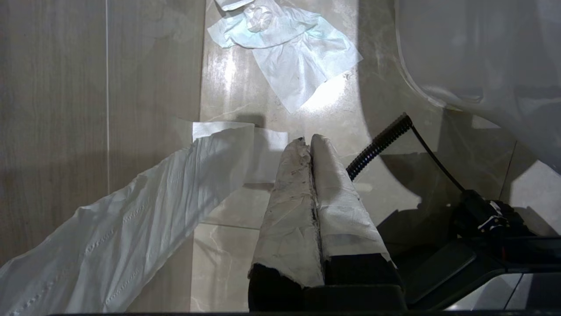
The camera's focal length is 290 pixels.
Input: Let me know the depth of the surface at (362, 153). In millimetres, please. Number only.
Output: 567
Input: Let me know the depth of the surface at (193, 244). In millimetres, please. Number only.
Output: 621
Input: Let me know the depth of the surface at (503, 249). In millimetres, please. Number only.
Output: 348
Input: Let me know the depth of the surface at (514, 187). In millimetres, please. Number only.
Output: 576
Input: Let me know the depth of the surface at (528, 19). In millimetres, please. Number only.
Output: 240
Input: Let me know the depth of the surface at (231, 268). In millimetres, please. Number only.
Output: 625
